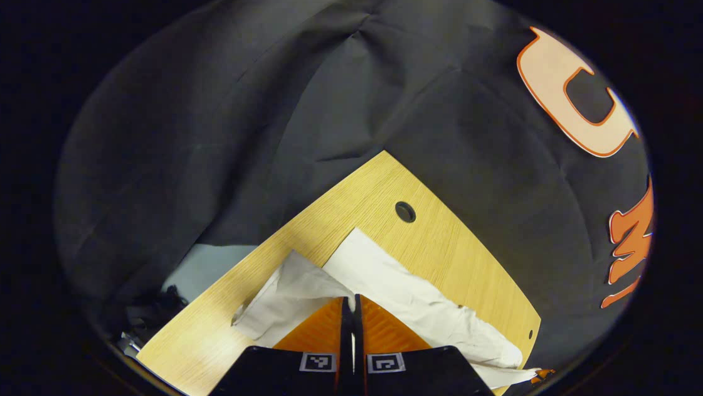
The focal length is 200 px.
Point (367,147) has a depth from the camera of 18.7 in.
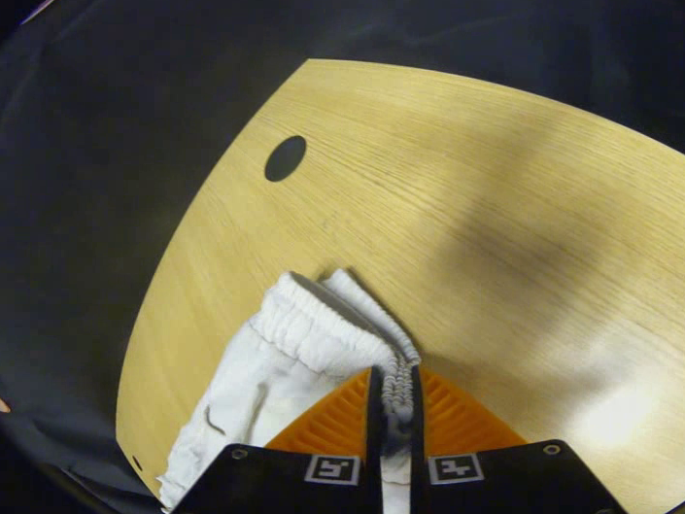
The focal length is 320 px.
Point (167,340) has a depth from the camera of 12.5 in.
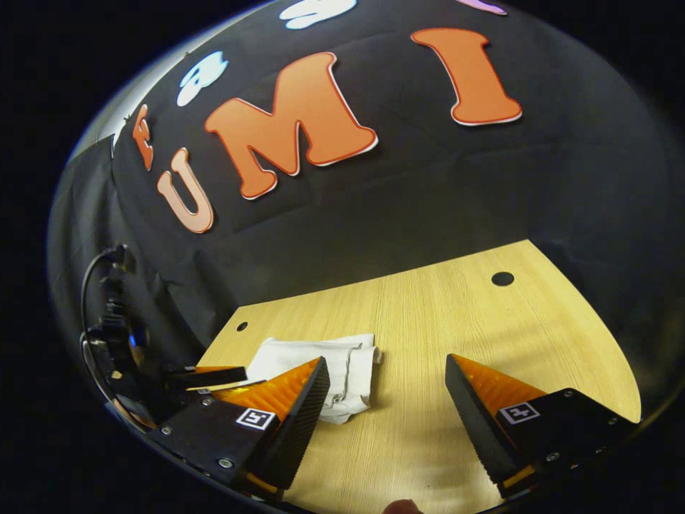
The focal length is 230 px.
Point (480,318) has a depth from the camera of 14.0 in.
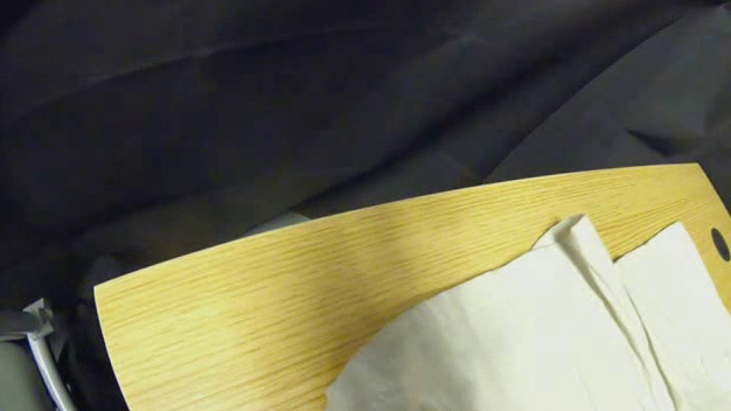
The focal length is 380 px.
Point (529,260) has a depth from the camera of 8.0 in.
